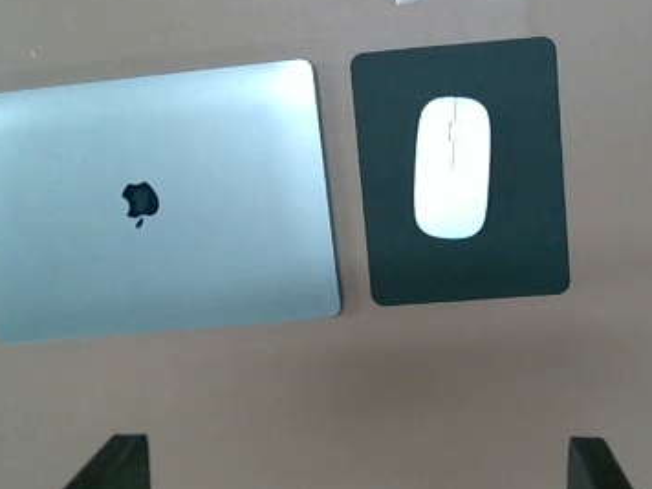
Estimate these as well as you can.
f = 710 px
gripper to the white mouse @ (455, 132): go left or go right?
right

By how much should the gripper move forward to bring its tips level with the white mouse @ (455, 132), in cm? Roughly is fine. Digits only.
40

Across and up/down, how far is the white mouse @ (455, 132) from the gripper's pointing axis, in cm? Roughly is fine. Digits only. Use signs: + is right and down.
[5, -7]

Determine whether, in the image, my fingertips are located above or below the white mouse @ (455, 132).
below

